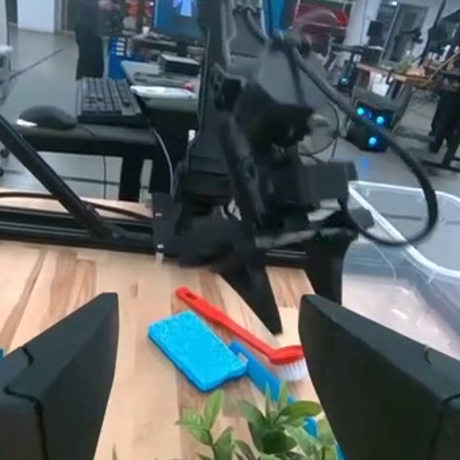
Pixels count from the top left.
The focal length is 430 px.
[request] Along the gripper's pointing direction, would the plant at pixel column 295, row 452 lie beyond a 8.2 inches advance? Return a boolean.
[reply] false
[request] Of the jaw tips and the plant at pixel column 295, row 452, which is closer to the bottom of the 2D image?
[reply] The plant at pixel column 295, row 452 is closer to the bottom edge than the jaw tips.
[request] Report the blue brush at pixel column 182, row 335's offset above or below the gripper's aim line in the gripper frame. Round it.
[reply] For the arm to point straight at the blue brush at pixel column 182, row 335, its up/down shift in the tool frame is 9 inches down.
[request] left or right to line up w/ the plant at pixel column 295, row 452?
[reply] To reach the plant at pixel column 295, row 452, the hand has to go right.
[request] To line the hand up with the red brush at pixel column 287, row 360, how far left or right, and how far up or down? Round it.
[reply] The sideways and vertical offset from the gripper's axis to the red brush at pixel column 287, row 360 is 5 inches to the right and 10 inches down.
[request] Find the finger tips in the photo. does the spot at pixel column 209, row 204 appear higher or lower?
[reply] The spot at pixel column 209, row 204 is higher in the photo.
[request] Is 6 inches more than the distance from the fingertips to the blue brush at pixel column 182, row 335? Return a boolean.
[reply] false
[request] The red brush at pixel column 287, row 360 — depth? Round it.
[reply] The red brush at pixel column 287, row 360 lies at roughly 19 inches from the camera.
